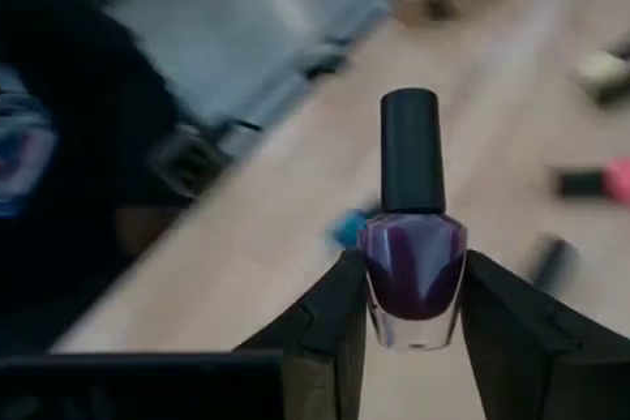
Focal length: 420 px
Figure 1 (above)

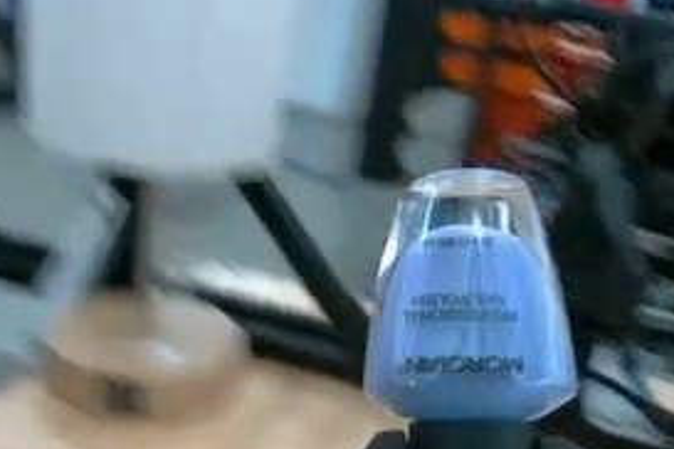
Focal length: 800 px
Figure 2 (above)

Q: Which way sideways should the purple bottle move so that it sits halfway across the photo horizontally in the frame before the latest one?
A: left
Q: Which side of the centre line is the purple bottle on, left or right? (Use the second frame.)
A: right
